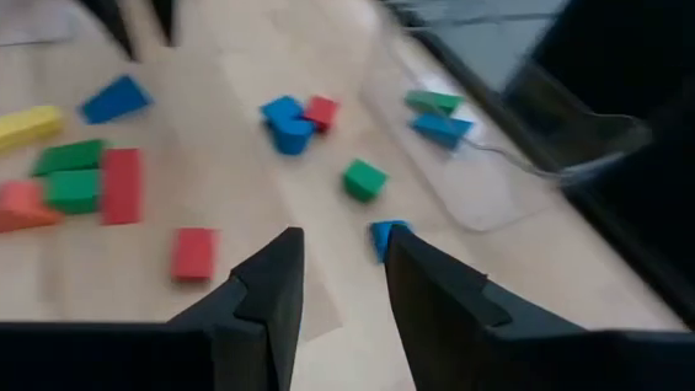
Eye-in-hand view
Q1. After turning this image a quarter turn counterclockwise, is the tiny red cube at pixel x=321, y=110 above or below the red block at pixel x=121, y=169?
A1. above

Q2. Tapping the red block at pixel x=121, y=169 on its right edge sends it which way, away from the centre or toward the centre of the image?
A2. away from the centre

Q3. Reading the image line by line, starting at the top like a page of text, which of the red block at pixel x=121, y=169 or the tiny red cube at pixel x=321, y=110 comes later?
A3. the red block

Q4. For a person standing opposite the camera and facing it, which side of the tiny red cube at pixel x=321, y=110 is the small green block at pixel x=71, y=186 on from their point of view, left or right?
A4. right

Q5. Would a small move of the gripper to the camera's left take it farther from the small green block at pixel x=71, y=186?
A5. no

